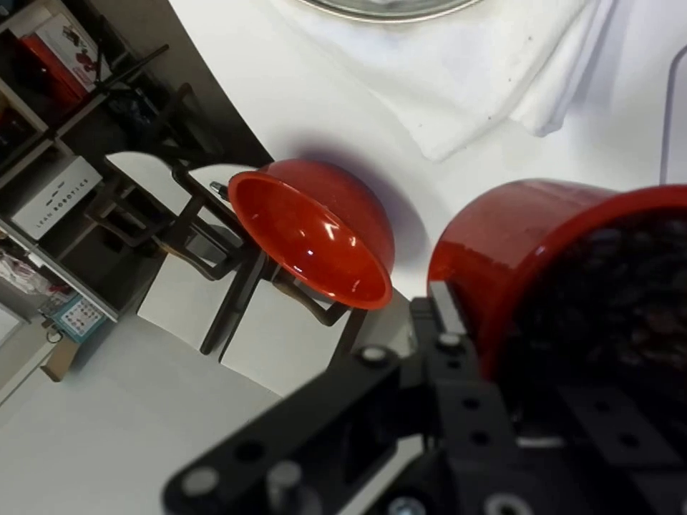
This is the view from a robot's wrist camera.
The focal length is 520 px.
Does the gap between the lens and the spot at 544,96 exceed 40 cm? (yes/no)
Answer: no
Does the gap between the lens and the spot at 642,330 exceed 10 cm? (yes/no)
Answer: yes
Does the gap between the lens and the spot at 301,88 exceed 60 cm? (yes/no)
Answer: no
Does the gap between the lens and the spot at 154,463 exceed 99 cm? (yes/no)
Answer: yes
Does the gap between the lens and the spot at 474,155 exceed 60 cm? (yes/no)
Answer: no
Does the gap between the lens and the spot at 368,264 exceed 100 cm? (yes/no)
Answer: no
